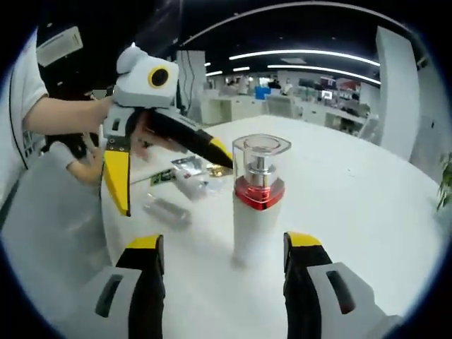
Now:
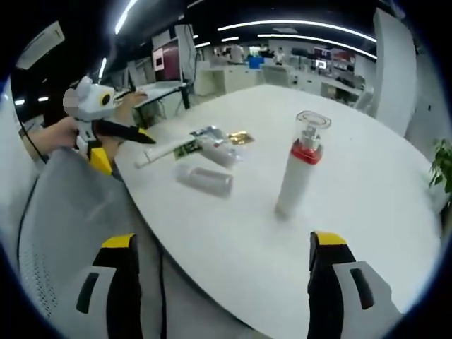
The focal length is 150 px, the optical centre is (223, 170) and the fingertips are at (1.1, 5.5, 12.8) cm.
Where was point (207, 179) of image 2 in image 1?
[165, 212]
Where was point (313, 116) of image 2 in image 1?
[260, 140]
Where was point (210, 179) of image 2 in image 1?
[169, 212]
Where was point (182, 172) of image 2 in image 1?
[147, 201]
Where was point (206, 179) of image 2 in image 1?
[164, 212]
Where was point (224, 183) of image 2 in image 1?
[180, 219]
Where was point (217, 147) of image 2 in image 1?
[187, 178]
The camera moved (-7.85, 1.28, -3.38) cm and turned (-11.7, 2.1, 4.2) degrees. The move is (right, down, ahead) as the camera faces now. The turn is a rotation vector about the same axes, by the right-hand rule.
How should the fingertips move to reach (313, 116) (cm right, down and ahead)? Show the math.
Match in image 1: (260, 140)
Lens distortion: too large to triangulate
Estimated depth ≈ 14.0 cm
Right of the camera ≈ 10.3 cm
Down from the camera ≈ -6.1 cm
Offset = (right, down, depth) - fingertips = (10.3, -6.1, 14.0) - (1.1, 5.5, 12.8) = (9.2, -11.6, 1.2) cm
Is that point where the fingertips would close? no
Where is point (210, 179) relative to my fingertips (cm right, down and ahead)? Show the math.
Match in image 1: (169, 212)
Lens distortion: too large to triangulate
Estimated depth ≈ 28.3 cm
Right of the camera ≈ -2.3 cm
Down from the camera ≈ 1.7 cm
Offset = (right, down, depth) - fingertips = (-2.3, 1.7, 28.3) - (1.1, 5.5, 12.8) = (-3.4, -3.8, 15.5) cm
Is that point where the fingertips would close? no
